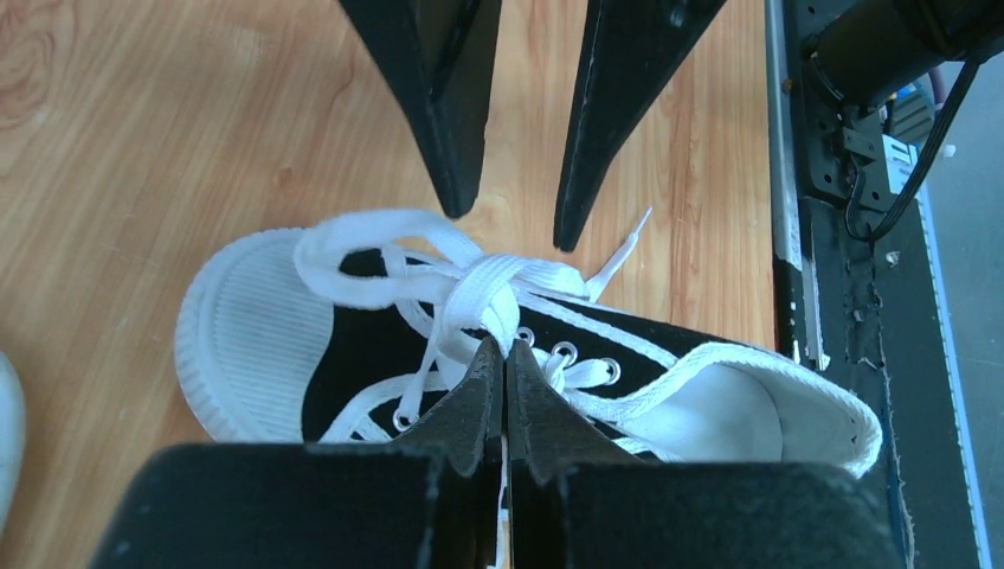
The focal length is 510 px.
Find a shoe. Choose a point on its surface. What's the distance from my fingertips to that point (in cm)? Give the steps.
Where the fingertips would meet: pixel (506, 349), depth ~ 14.9 cm
Shoe: pixel (333, 320), depth ~ 16.9 cm
Ahead = object depth - fingertip depth = 16.9 - 14.9 = 2.0 cm
Right of the fingertips ~ -5.7 cm
Down from the fingertips ~ -0.7 cm
Total distance = sqrt(ahead**2 + right**2 + down**2) = sqrt(2.0**2 + (-5.7)**2 + (-0.7)**2) = 6.1 cm
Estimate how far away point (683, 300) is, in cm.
26.8
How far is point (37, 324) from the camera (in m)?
0.177
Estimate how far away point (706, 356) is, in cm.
16.7
